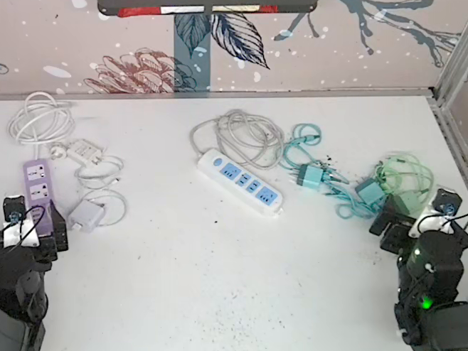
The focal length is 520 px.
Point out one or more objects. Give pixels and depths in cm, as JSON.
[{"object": "white purple strip cord", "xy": [47, 121], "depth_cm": 118.7}, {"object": "white charger adapter", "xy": [85, 148], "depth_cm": 111.1}]
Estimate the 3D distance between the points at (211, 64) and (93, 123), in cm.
31.5
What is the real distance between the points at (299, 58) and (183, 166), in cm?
40.3
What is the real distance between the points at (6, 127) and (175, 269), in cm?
51.4
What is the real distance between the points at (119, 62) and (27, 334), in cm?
70.6
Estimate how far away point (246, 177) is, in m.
1.059
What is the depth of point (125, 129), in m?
1.185
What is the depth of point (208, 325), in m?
0.886
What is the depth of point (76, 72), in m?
1.250
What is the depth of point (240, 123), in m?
1.155
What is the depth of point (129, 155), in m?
1.124
